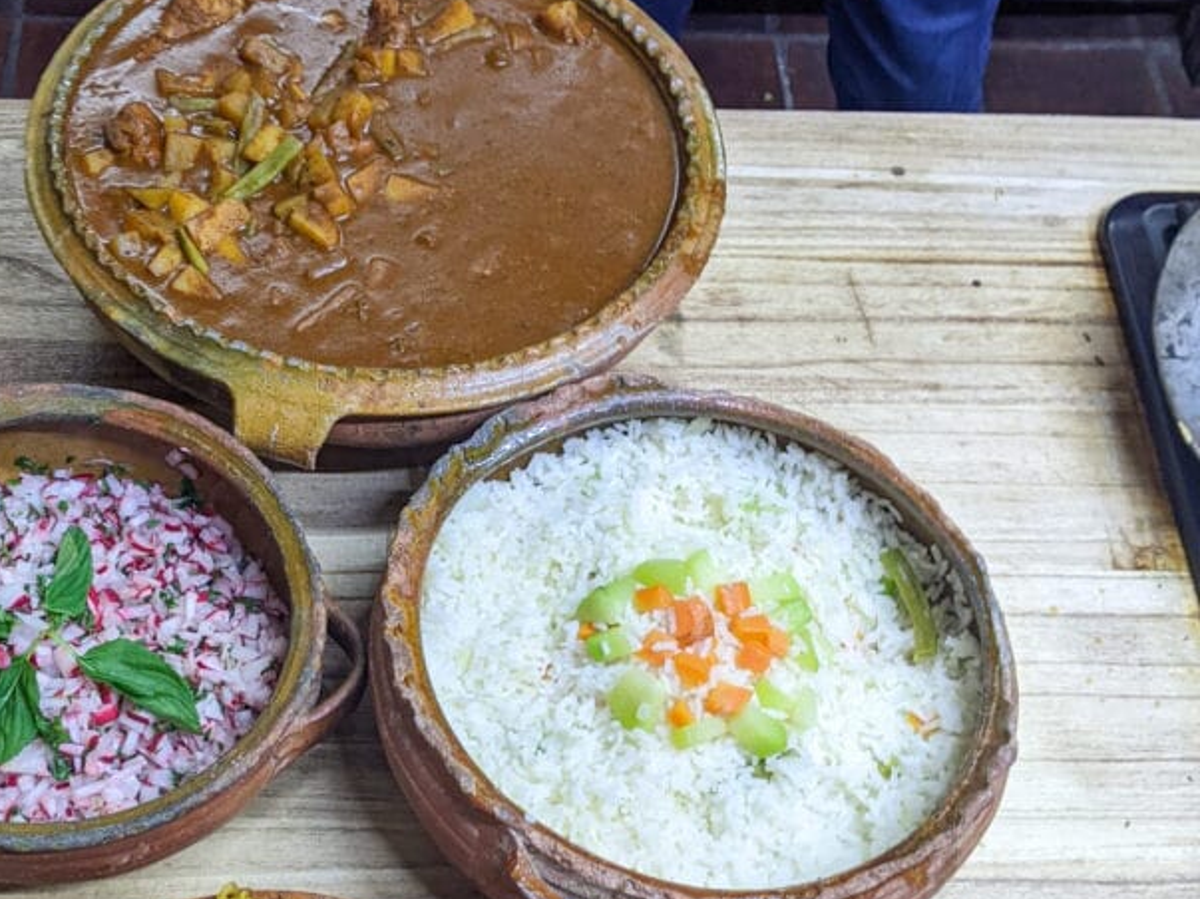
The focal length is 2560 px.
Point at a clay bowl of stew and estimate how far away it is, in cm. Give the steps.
Pixel: (375, 179)
Opposite edges: (26, 174), (723, 179)
Size in pixels = √((723 - 26)² + (179 - 174)²) = 697 px
Real size ≈ 34.2 cm
Depth = focal length × real size / size in pixels = 2560 × 34.2 / 697 = 125.6 cm
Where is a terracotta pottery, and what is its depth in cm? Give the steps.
Pixel: (381, 392)
Opposite edges: (70, 271), (723, 179)
Size in pixels = √((723 - 70)² + (271 - 179)²) = 659 px
Real size ≈ 31.0 cm
Depth = focal length × real size / size in pixels = 2560 × 31.0 / 659 = 120.4 cm
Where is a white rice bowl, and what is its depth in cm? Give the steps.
Pixel: (635, 770)
Opposite edges: (432, 553), (962, 758)
Size in pixels = √((962 - 432)² + (758 - 553)²) = 568 px
Real size ≈ 25.8 cm
Depth = focal length × real size / size in pixels = 2560 × 25.8 / 568 = 116.3 cm
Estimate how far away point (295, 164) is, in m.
1.255
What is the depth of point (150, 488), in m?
1.196
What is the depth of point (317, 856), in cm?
117.5
